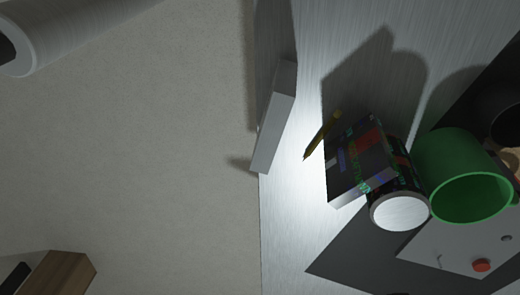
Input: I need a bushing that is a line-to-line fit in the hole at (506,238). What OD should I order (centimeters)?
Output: 1.7 cm.
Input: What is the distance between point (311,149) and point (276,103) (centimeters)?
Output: 15.2 cm.
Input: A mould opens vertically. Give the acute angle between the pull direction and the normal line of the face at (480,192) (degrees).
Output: 90°.
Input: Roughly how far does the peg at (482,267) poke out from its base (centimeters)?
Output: 0.8 cm.
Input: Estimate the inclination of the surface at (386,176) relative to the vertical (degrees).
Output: 90°.
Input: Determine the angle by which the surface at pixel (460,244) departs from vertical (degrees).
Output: 90°.
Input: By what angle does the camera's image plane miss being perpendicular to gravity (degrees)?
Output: 37°.
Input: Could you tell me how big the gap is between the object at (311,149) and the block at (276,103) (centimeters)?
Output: 5.6 cm.
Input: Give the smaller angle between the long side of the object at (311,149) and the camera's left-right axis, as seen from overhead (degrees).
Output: 65°.
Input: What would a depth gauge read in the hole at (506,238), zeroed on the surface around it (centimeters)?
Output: 0.8 cm.
